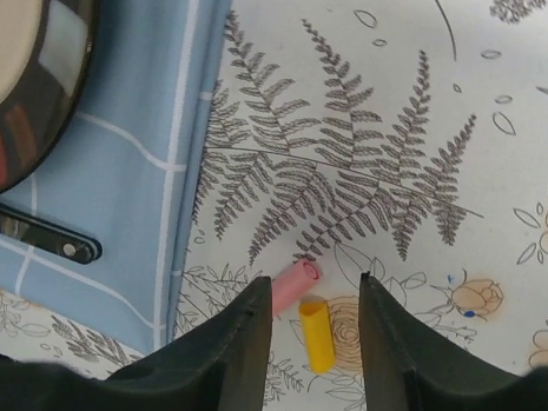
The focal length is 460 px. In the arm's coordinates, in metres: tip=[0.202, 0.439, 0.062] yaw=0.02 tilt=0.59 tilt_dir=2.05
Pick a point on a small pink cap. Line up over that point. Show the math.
Small pink cap: pixel (302, 276)
Spot straight below the gripper: (348, 239)
Error right in the image ≈ -0.018 m
Error up in the image ≈ -0.017 m
Image right, in the arm's axes = (cos(yaw), sin(yaw)) = (cos(0.02), sin(0.02)) = (1.000, 0.020)
Image up, in the arm's axes = (-sin(yaw), cos(yaw)) = (-0.020, 1.000)
Move = error right * image right + error up * image up = -0.018 * (1.000, 0.020) + (-0.017) * (-0.020, 1.000) = (-0.018, -0.017) m
Target = tip + move = (0.202, 0.439) + (-0.018, -0.017) = (0.184, 0.422) m
Distance to move = sqrt((-0.018)^2 + (-0.017)^2) = 0.025 m
Lined up to begin with (within 0.02 m)? 0.025 >= 0.02, so no
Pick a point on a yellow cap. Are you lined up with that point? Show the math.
Yellow cap: pixel (315, 312)
Spot straight below the gripper: (348, 239)
Error right in the image ≈ -0.013 m
Error up in the image ≈ -0.033 m
Image right, in the arm's axes = (cos(yaw), sin(yaw)) = (cos(0.02), sin(0.02)) = (1.000, 0.020)
Image up, in the arm's axes = (-sin(yaw), cos(yaw)) = (-0.020, 1.000)
Move = error right * image right + error up * image up = -0.013 * (1.000, 0.020) + (-0.033) * (-0.020, 1.000) = (-0.012, -0.033) m
Target = tip + move = (0.202, 0.439) + (-0.012, -0.033) = (0.190, 0.406) m
Distance to move = sqrt((-0.012)^2 + (-0.033)^2) = 0.035 m
Lined up (within 0.02 m)? 0.035 >= 0.02, so no
